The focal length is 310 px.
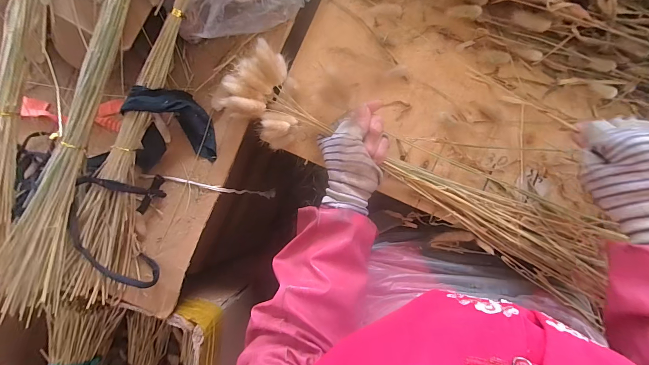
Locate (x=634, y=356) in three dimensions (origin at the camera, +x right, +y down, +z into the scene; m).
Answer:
(0.278, 0.156, 0.278)

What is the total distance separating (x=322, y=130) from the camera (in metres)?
0.375

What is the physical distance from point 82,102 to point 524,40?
1.646 ft

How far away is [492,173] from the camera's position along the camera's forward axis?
397mm

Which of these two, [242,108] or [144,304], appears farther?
[144,304]

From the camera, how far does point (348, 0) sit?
420 mm

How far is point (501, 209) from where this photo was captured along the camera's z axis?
14.45 inches

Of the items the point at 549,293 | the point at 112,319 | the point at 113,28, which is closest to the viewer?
the point at 113,28

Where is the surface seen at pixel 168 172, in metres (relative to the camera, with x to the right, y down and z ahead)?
(-0.200, -0.013, 0.398)

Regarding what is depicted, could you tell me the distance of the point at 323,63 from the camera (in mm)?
422

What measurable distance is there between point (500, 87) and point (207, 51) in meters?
0.386

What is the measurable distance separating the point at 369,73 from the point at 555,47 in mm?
221

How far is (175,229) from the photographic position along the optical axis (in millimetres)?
391

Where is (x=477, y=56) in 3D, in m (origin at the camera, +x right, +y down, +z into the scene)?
(0.197, -0.161, 0.398)

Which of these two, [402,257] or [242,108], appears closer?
[242,108]

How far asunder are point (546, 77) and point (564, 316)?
0.947 ft

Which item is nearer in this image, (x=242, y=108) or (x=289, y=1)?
(x=242, y=108)

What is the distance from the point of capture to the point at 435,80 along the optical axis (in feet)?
1.329

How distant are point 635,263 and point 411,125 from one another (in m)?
0.253

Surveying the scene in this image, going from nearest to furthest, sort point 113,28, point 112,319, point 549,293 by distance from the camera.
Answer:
1. point 113,28
2. point 549,293
3. point 112,319

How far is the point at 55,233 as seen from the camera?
12.86 inches

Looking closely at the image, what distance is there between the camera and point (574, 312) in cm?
37.1

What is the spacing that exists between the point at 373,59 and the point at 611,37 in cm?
26.3
